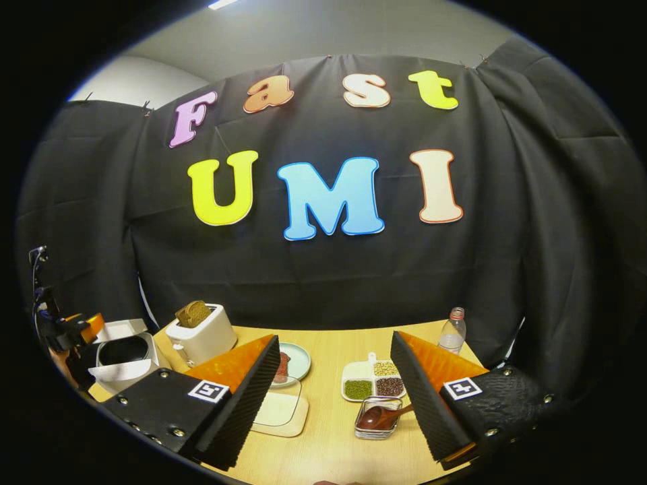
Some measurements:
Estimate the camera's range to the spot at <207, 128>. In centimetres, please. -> 71.3 centimetres
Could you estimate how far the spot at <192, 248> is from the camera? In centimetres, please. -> 76.9 centimetres
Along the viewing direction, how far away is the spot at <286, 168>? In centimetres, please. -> 70.7 centimetres
